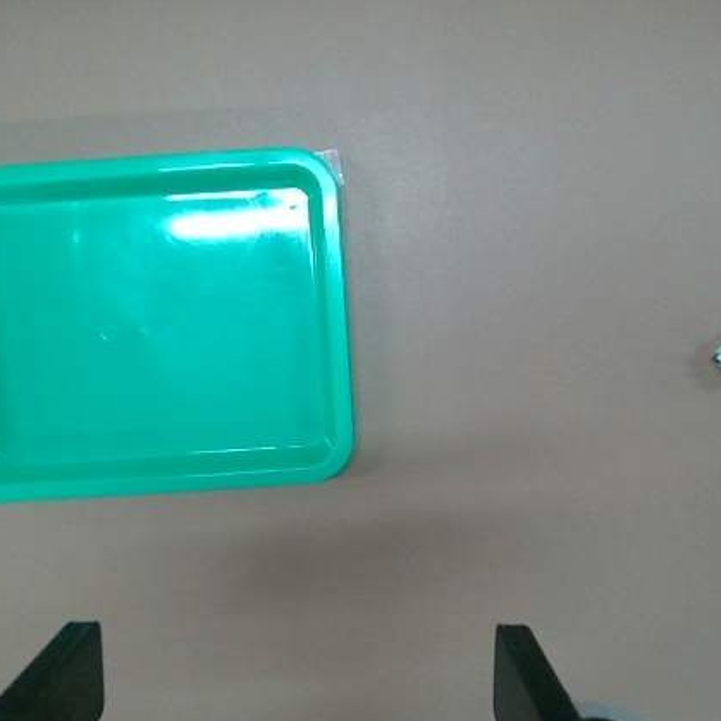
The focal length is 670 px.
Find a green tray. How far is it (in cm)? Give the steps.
Pixel: (136, 329)
Edges: (121, 158), (143, 493)
Apparent size = √((143 - 121)² + (493 - 158)²) = 336 px
Real size ≈ 26.3 cm
Depth = focal length × real size / apparent size = 670 × 26.3 / 336 = 52.4 cm
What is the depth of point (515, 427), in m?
0.564
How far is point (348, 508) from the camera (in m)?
0.572
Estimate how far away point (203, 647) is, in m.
0.586
